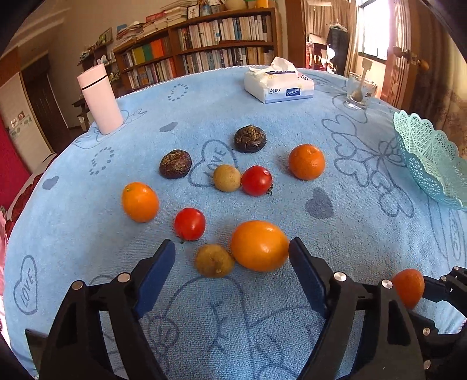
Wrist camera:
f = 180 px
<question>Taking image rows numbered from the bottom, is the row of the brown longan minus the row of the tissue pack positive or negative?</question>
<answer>negative</answer>
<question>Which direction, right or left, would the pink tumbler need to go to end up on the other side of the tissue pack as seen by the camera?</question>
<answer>right</answer>
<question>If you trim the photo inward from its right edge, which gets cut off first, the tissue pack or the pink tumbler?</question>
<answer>the tissue pack</answer>
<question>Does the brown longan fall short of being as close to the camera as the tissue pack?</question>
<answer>no</answer>
